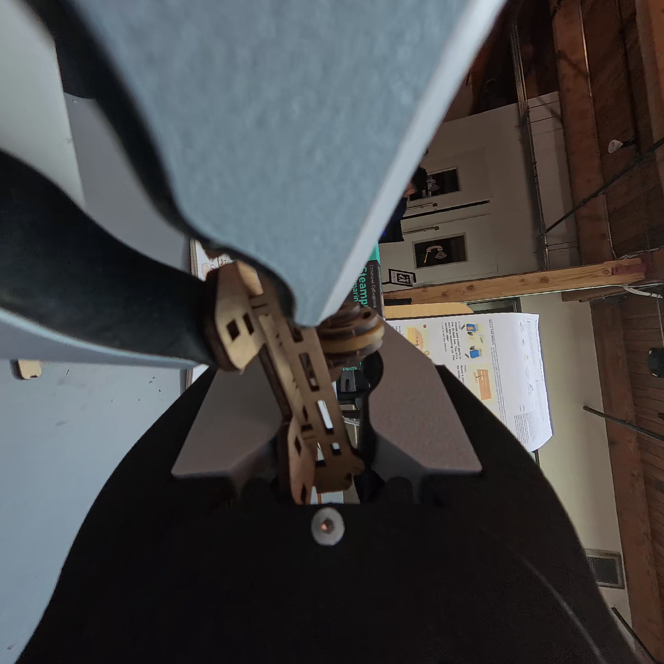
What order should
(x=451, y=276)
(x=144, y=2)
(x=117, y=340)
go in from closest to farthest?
(x=144, y=2)
(x=117, y=340)
(x=451, y=276)

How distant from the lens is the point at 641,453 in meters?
3.211

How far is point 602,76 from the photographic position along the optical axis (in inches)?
129.55

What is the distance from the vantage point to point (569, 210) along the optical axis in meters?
3.866

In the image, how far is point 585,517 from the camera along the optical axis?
11.296ft

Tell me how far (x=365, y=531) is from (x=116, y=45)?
63mm

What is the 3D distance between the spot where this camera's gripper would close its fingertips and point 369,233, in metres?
0.122

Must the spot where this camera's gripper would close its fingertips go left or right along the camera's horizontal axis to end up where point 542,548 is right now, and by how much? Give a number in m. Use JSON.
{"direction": "right", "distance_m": 0.040}

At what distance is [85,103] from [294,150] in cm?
29.3

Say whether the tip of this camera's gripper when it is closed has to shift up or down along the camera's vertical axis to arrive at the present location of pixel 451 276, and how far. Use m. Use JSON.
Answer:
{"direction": "up", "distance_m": 0.883}

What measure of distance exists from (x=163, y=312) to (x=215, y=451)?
41 millimetres

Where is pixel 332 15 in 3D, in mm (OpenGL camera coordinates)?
(0, 18, -16)

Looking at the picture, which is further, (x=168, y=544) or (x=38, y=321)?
(x=168, y=544)

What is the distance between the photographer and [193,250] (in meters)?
0.281

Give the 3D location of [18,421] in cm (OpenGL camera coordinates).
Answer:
(-17.0, -4.9, -15.1)

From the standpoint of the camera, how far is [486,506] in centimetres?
5.7

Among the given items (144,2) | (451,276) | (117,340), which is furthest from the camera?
(451,276)

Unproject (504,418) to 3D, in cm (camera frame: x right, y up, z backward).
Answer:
(33.9, -17.1, -54.9)

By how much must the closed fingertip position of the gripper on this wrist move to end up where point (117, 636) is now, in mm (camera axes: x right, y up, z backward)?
(-28, -56, 114)

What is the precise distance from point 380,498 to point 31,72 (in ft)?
0.299

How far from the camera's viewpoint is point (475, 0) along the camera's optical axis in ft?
0.054

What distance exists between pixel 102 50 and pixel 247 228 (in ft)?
0.039

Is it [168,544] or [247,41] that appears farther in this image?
[168,544]

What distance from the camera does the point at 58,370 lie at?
0.558 ft

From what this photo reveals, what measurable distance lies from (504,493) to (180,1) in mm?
81

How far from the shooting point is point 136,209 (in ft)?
0.760

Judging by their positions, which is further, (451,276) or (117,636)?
(451,276)
